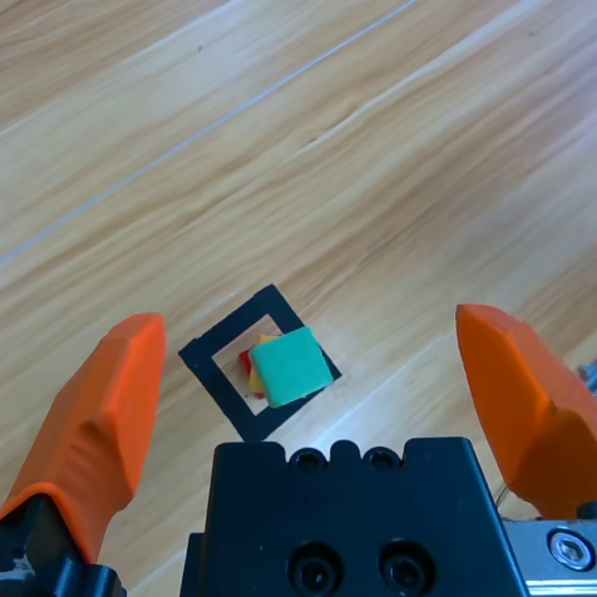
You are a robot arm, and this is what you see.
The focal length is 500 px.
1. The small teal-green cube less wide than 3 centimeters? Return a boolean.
false
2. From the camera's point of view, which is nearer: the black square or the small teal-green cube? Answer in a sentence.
The small teal-green cube is in front.
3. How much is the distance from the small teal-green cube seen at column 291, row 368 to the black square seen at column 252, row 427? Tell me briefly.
roughly 12.9 centimeters
